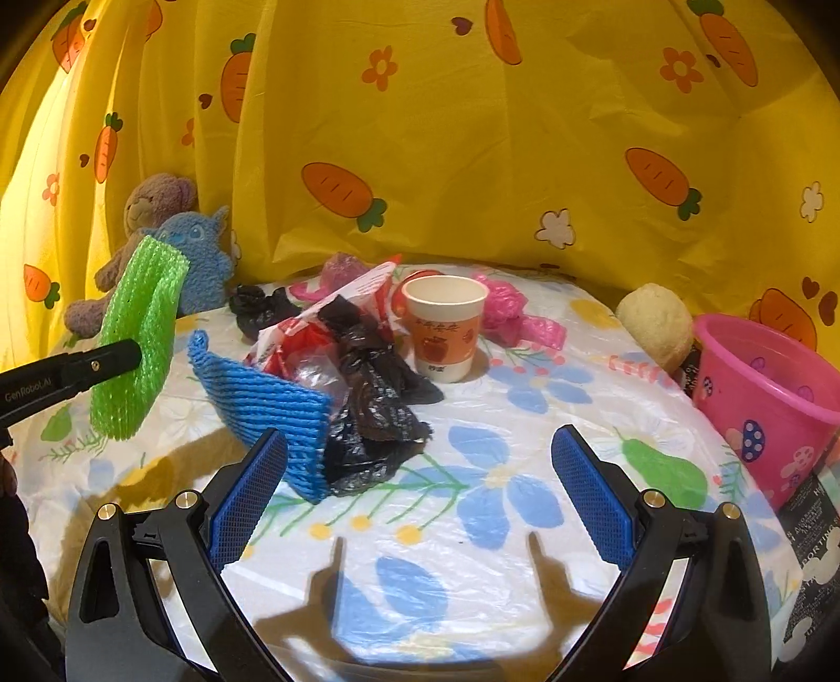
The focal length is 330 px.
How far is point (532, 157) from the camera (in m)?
0.36
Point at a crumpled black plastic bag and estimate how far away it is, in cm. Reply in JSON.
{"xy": [373, 415], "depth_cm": 20.8}
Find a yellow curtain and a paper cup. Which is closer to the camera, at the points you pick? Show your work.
Yellow curtain: at (473, 157), depth ≈ 38.2 cm
Paper cup: at (444, 325), depth ≈ 25.4 cm
Depths: 25.4 < 38.2
Closer: paper cup
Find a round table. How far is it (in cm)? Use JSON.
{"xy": [473, 525], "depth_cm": 16.4}
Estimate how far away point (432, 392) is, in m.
0.27
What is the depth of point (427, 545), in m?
0.15
